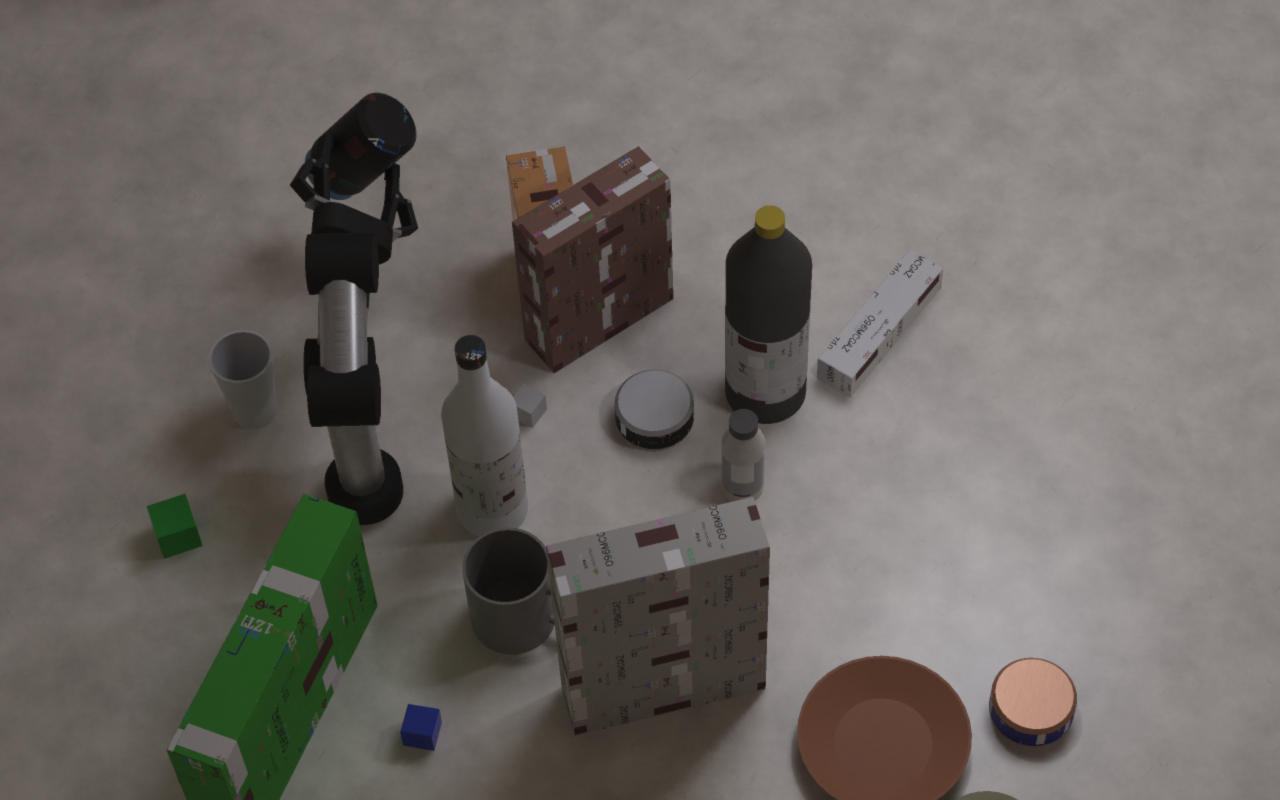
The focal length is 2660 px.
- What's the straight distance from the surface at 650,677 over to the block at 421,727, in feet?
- 0.8 feet
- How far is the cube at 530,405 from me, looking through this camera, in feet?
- 9.3 feet
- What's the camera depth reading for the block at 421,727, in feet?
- 8.7 feet
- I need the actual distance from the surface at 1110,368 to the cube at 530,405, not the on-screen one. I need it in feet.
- 2.1 feet
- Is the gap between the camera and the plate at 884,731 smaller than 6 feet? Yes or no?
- no
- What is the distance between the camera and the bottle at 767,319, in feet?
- 8.8 feet
